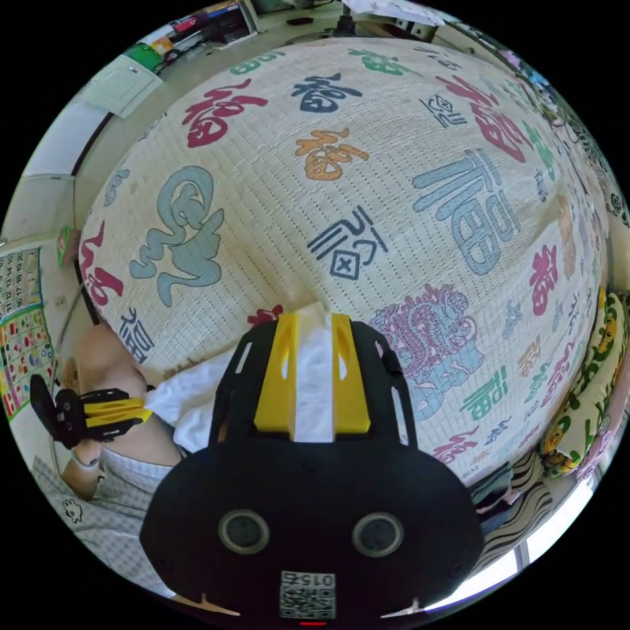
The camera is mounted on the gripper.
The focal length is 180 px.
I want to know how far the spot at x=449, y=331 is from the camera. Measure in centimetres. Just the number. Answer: 20.1
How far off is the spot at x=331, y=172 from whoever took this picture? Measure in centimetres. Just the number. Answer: 16.1
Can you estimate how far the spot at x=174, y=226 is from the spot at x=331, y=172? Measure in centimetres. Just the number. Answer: 20.4
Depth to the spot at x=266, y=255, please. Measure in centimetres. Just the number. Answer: 18.9
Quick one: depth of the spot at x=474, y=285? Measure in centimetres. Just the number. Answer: 18.3
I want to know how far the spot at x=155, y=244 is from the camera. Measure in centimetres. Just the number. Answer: 18.5
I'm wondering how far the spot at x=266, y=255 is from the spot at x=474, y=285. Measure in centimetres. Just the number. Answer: 26.3
